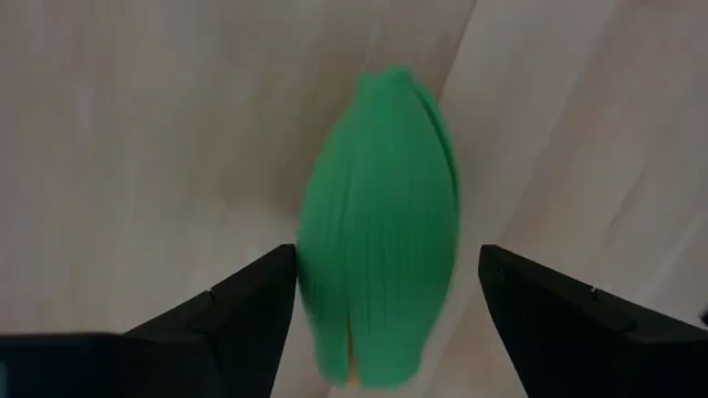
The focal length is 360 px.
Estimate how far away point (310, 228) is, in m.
0.098
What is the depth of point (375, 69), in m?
0.115
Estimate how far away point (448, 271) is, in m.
0.102
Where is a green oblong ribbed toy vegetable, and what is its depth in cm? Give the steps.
Position in the image: (382, 226)
Edge pixels: (301, 216), (457, 238)
Apparent size = √((457 − 301)² + (238 − 216)²) = 158 px
Actual size ≈ 4.4 cm
Distance from the camera = focal length × actual size / apparent size = 360 × 4.4 / 158 = 10.0 cm
